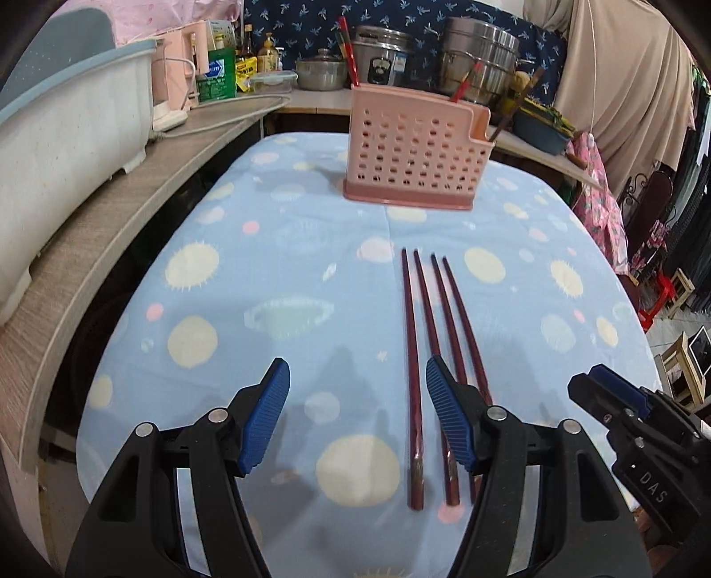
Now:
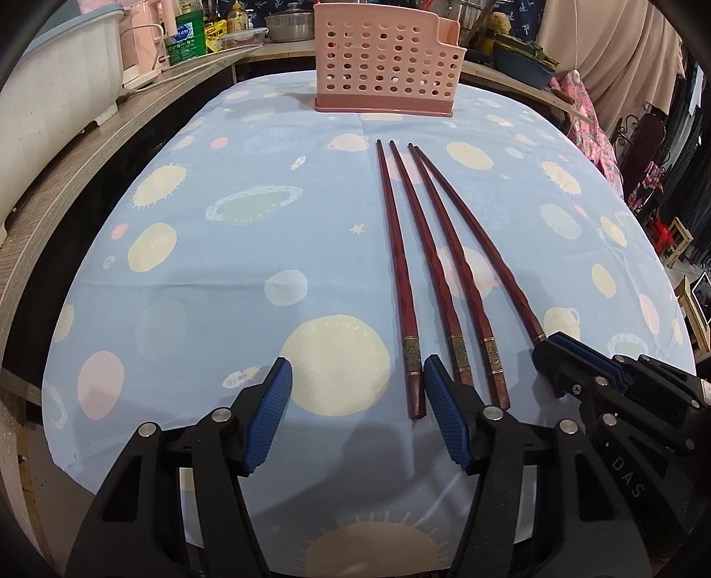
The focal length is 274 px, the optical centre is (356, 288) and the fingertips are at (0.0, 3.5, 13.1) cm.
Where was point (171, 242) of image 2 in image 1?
[212, 343]
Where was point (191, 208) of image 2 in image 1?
[228, 306]
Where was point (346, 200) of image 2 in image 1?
[373, 323]
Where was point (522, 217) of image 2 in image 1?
[524, 335]
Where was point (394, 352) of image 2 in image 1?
[404, 466]
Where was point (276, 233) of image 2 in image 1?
[311, 353]
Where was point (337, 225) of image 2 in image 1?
[364, 350]
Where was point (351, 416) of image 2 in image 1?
[361, 509]
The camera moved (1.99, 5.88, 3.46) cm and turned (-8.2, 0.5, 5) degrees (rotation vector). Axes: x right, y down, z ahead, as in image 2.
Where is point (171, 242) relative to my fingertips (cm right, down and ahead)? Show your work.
Match in image 1: (212, 343)
Lens distortion: too large to triangulate
Estimated depth: about 16.4 cm
Right of the camera: about -13.5 cm
Down from the camera: about -3.3 cm
From the fingertips = (right, down, depth) - fingertips = (-13.5, -3.3, 16.4) - (0.0, 3.5, 13.1) = (-13.5, -6.8, 3.3) cm
Between the fingers? no
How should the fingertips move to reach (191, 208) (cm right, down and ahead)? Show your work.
Match in image 1: (228, 306)
Lens distortion: too large to triangulate
Estimated depth: about 18.3 cm
Right of the camera: about -13.1 cm
Down from the camera: about -6.3 cm
From the fingertips = (right, down, depth) - fingertips = (-13.1, -6.3, 18.3) - (0.0, 3.5, 13.1) = (-13.1, -9.8, 5.2) cm
Between the fingers? no
